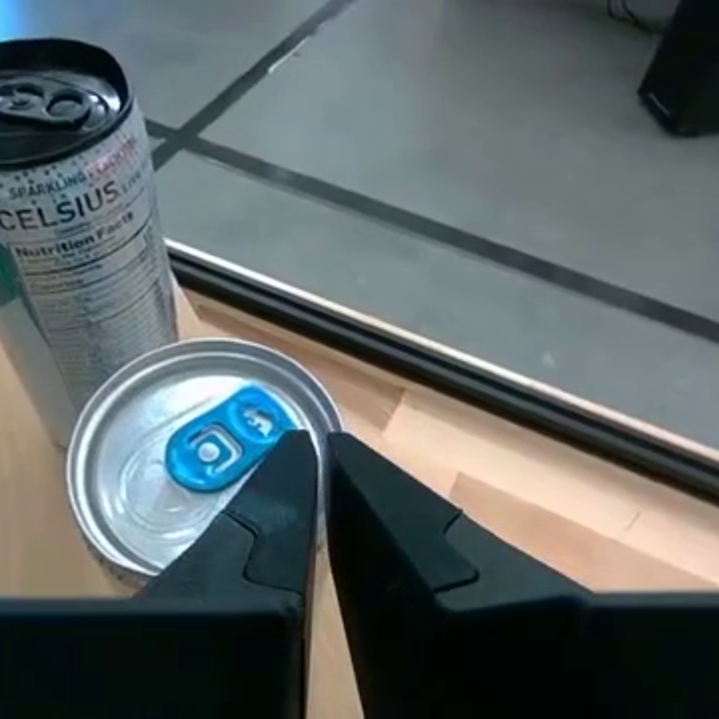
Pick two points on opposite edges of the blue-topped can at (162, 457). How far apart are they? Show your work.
Actual size: about 5.0 cm
Edges: (72, 504), (314, 379)
Size in the image = sqrt((314 - 72)^2 + (504 - 379)^2) = 272 px
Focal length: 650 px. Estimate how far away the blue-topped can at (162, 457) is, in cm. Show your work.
Distance from the camera = focal length * actual size / size in the image = 650 * 5.0 / 272 = 11.9 cm
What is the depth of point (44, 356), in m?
0.18
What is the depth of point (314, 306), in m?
0.49
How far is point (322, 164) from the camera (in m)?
1.96
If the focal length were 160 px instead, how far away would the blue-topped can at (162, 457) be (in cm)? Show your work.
Distance from the camera = focal length * actual size / size in the image = 160 * 5.0 / 272 = 2.9 cm
